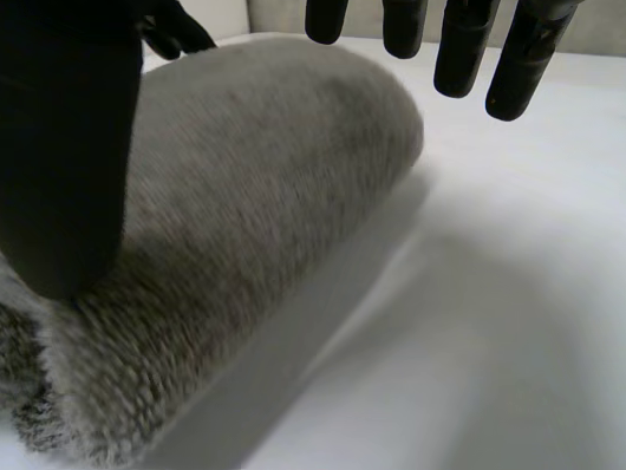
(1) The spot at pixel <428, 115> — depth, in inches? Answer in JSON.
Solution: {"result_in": 17.1}
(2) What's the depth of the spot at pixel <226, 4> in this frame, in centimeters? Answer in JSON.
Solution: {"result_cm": 81.8}
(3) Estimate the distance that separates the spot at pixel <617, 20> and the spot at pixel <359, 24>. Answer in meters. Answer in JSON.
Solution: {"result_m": 0.361}
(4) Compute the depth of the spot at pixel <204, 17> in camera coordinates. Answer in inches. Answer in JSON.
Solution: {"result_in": 31.0}
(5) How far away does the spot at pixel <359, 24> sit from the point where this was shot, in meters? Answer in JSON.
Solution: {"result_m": 0.736}
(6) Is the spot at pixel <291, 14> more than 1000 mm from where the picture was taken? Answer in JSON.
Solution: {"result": false}
